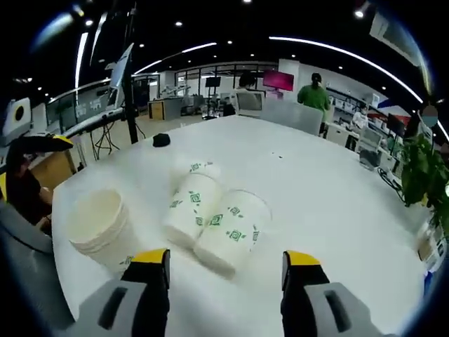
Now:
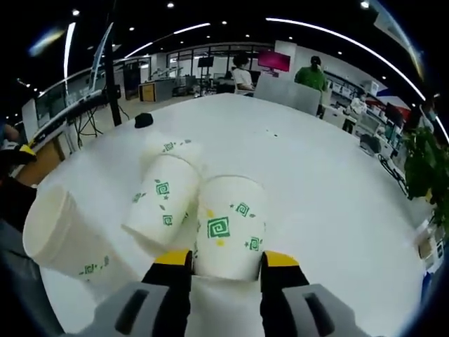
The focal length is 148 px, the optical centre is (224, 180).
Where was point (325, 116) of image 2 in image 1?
[329, 134]
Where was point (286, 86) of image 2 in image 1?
[290, 107]
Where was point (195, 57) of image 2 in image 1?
[202, 77]
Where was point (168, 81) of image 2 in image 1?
[177, 99]
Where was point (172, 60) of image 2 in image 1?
[180, 79]
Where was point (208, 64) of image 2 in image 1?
[215, 84]
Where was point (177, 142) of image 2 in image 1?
[202, 163]
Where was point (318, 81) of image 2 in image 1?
[320, 99]
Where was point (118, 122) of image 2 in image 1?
[134, 140]
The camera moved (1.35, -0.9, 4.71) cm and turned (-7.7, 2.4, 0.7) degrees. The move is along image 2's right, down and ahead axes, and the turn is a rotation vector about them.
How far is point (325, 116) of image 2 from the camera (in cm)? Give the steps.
In image 1: (329, 134)
Lens distortion: too large to triangulate
Estimated depth: about 189.4 cm
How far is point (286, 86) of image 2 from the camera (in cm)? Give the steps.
In image 1: (290, 107)
Lens distortion: too large to triangulate
Estimated depth: about 76.5 cm
